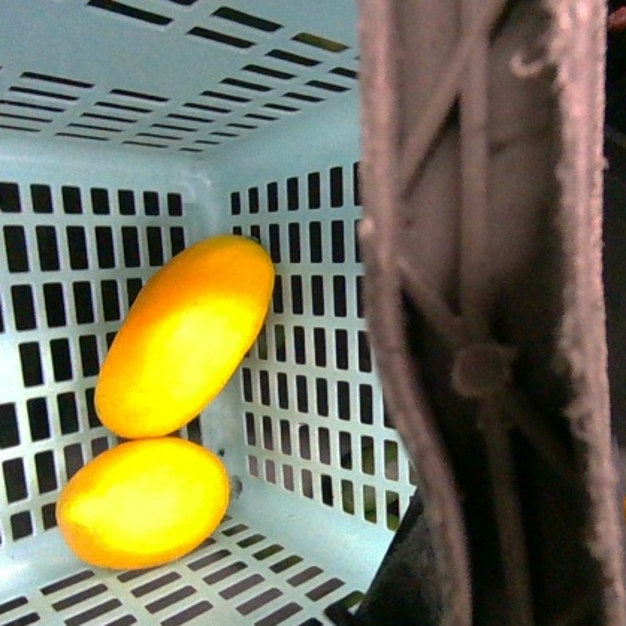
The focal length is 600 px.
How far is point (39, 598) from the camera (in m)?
0.277
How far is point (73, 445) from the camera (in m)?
0.297
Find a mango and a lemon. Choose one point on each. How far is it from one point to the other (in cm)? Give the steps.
Mango: at (187, 338), depth ≈ 27.1 cm
Lemon: at (142, 501), depth ≈ 27.5 cm
Gap across the image ≈ 7.8 cm
Depth gap = 27.5 - 27.1 = 0.4 cm
Distance = sqrt(gap across the image^2 + depth gap^2) = sqrt(7.8^2 + 0.4^2) = 7.8 cm
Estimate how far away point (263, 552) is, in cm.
31.3
